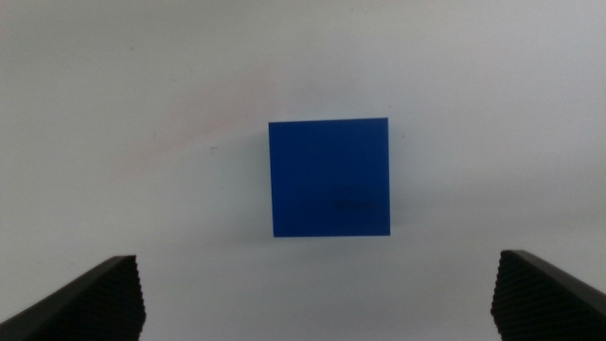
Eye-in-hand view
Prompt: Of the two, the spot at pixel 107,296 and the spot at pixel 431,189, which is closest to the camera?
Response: Going with the spot at pixel 107,296.

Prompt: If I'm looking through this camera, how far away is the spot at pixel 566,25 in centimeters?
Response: 20.3 centimetres or so.

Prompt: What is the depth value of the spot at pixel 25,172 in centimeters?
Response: 23.5 centimetres from the camera.

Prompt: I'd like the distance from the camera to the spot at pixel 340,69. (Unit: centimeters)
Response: 21.5 centimetres, roughly.

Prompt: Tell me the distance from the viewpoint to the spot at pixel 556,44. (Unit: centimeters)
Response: Its depth is about 20.4 centimetres.

